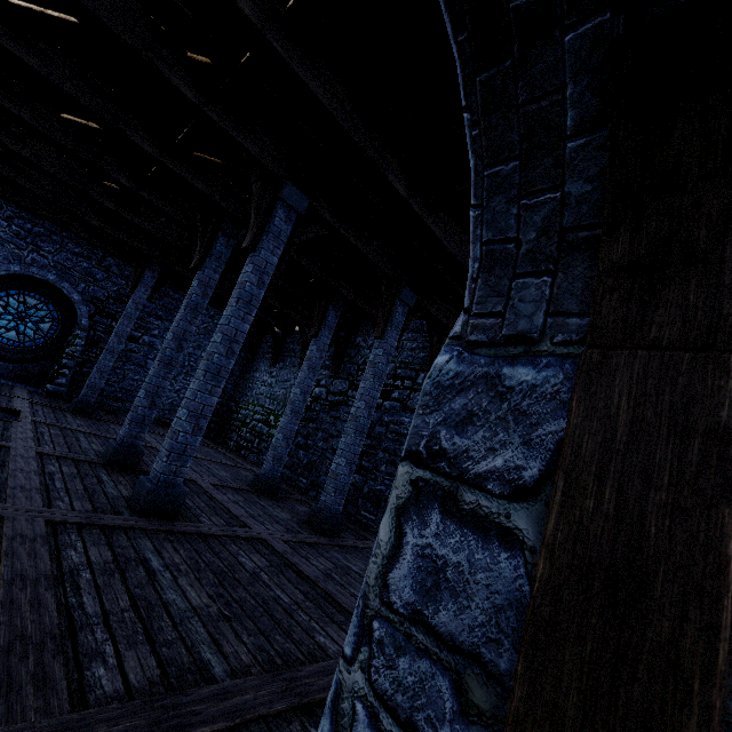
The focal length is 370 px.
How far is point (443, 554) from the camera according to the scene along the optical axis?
1327 millimetres

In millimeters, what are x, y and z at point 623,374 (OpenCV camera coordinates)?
(811, 27, 1150)

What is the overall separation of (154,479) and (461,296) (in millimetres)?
7160

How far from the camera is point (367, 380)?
7879 mm

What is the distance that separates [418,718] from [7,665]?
2329 mm

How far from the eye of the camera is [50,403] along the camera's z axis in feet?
37.2

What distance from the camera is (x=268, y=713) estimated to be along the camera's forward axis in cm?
229

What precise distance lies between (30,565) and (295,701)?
236cm

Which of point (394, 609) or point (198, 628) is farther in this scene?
point (198, 628)

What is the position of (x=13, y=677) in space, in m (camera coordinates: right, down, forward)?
(-1.87, 1.65, 1.94)

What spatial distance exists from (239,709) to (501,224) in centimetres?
310

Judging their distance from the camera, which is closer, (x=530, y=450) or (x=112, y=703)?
(x=530, y=450)

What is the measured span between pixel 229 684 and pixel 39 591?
1.57 metres

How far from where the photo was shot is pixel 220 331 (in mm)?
5590

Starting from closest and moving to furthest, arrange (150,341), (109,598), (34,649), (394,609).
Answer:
(394,609)
(34,649)
(109,598)
(150,341)

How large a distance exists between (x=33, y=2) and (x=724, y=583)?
8.77 m

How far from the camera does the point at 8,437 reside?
20.7 feet

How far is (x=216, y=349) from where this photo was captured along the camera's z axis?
5492mm

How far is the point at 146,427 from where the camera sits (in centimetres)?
709

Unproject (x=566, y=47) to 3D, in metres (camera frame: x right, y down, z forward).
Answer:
(0.71, -1.13, 1.29)

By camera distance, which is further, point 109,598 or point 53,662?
point 109,598

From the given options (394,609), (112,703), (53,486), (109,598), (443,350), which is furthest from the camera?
(53,486)

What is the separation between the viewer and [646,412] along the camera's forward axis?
1.07 meters
